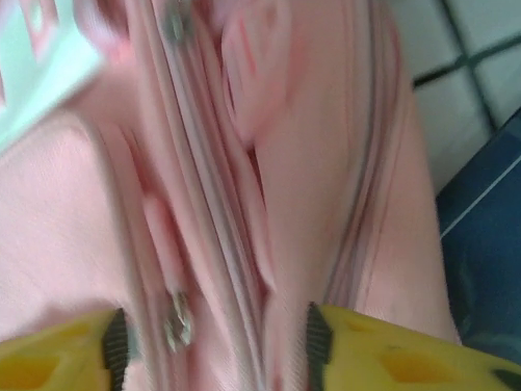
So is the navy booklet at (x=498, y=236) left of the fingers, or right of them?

My answer: right.

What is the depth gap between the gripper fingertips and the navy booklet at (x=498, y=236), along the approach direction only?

The navy booklet at (x=498, y=236) is 4.4 centimeters ahead.

